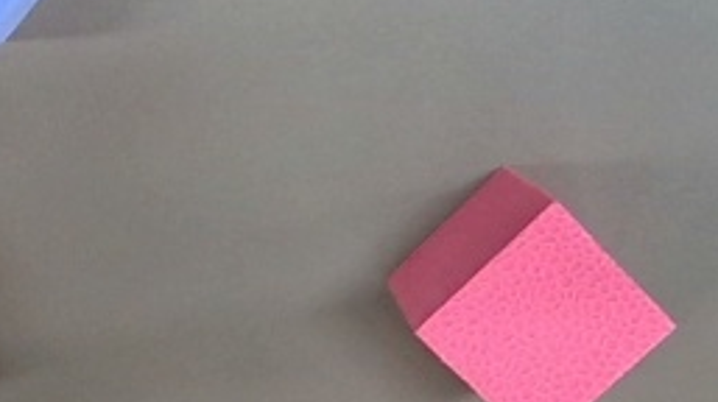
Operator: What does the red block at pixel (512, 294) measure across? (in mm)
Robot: My estimate is 79 millimetres.
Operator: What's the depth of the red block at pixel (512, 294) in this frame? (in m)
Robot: Somewhere near 0.340 metres.
